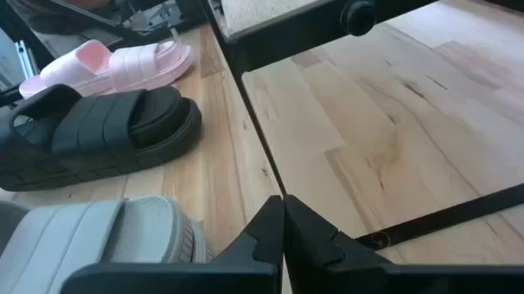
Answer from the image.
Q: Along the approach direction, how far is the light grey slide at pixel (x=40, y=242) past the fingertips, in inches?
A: 2.1 in
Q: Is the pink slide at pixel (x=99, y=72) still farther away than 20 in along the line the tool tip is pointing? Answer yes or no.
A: no
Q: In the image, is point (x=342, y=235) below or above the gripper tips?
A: below
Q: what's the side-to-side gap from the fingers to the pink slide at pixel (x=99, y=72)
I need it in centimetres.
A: left 24.5 cm
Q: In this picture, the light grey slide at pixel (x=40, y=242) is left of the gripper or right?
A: left
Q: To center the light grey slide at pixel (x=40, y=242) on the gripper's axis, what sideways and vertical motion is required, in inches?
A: left 5.9 in, down 2.4 in
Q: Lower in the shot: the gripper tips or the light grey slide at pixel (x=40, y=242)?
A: the light grey slide at pixel (x=40, y=242)
